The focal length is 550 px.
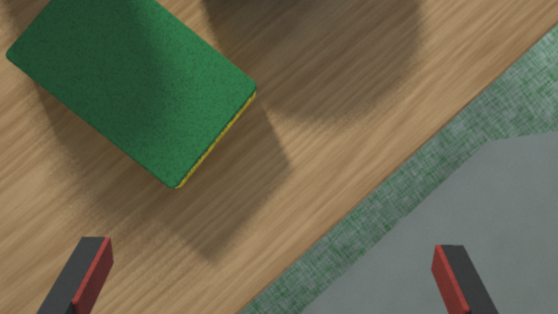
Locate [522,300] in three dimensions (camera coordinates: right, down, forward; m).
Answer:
(0.254, 0.149, 0.564)

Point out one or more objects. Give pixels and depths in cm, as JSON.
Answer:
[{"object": "sponge", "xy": [135, 75], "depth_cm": 28.2}]

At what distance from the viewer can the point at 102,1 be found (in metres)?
0.28

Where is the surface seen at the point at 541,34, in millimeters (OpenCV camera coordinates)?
(158, -74, 328)

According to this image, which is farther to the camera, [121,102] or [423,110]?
[423,110]

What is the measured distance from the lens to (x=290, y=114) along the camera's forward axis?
1.036 feet

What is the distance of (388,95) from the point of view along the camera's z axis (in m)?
0.32

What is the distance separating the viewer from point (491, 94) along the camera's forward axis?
3.823 feet

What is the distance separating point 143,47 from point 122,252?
0.11 meters

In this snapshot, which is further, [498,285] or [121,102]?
[498,285]

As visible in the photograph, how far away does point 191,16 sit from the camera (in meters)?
0.31

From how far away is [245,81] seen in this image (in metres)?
0.29

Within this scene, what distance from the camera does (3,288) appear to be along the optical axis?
301 millimetres

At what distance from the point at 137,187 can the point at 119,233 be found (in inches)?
1.07

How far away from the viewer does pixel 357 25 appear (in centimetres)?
32.0

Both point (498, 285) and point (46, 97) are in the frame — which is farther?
point (498, 285)

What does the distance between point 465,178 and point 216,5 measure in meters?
0.85

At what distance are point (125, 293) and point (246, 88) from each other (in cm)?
13.2
